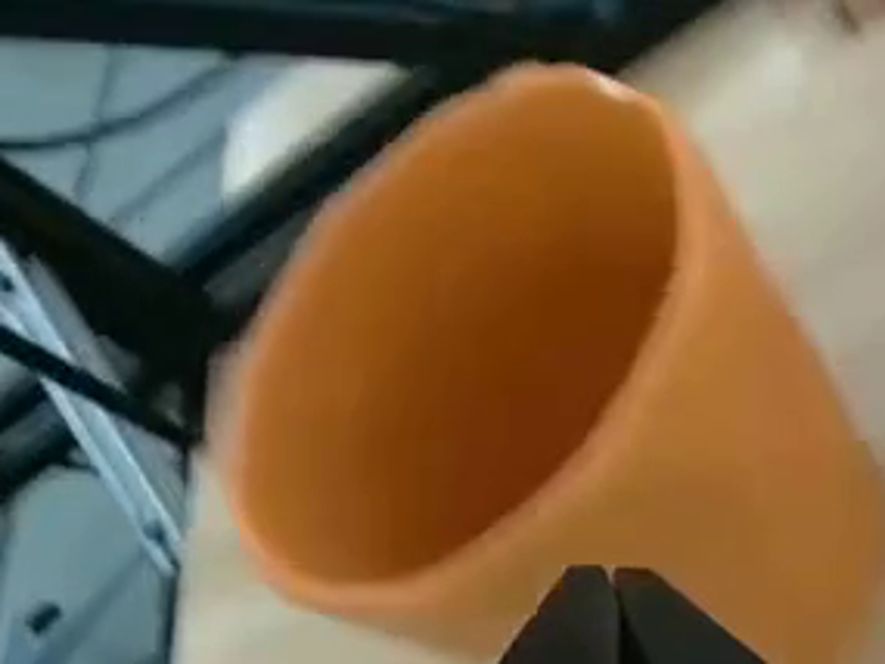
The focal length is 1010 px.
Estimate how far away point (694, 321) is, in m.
0.115
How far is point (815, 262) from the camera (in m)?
0.235
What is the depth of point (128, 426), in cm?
40.6
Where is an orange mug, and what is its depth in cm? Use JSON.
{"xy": [526, 398], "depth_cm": 18.6}
